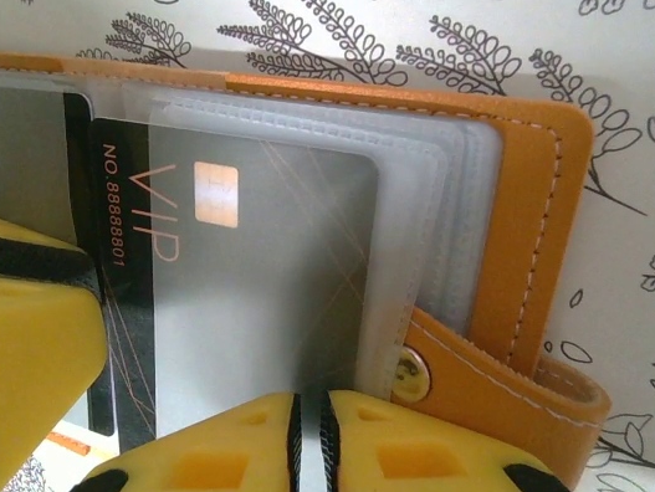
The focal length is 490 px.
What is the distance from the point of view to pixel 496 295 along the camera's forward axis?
0.07 meters

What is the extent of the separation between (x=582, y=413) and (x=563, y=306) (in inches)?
0.69

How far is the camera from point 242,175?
0.268ft

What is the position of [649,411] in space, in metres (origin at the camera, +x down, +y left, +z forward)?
(0.027, -0.052, 0.081)

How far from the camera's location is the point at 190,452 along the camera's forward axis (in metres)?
0.07

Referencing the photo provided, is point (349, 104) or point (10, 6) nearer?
point (349, 104)

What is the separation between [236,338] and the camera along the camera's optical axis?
0.306 ft

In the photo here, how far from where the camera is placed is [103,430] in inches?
4.61

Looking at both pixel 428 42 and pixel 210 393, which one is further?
pixel 210 393

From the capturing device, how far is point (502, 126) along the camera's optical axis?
0.226 ft

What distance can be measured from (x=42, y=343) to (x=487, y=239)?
0.231 feet

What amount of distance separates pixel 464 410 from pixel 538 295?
2.1 cm

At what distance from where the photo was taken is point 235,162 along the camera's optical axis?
0.268 feet

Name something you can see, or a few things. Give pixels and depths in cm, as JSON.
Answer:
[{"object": "VIP card", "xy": [244, 290], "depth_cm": 8.9}, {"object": "card holder", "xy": [528, 216], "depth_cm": 7.0}]

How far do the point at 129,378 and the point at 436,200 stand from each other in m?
0.08

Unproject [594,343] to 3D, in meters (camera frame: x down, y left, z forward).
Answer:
(0.016, -0.044, 0.081)

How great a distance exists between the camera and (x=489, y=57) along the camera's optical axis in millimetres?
73
